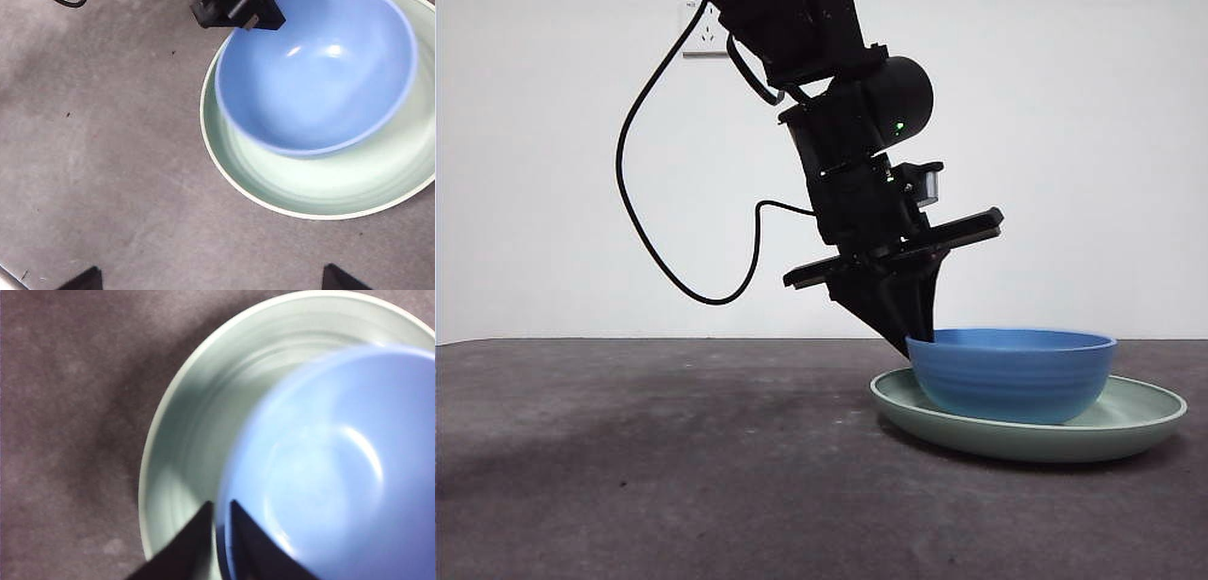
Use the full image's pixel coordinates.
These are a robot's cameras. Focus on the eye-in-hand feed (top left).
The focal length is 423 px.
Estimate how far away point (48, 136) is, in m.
0.424
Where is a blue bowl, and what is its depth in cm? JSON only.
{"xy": [316, 66], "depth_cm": 36.1}
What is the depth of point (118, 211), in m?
0.373
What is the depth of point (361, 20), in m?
0.318
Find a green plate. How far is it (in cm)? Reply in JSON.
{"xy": [374, 179], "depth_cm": 31.2}
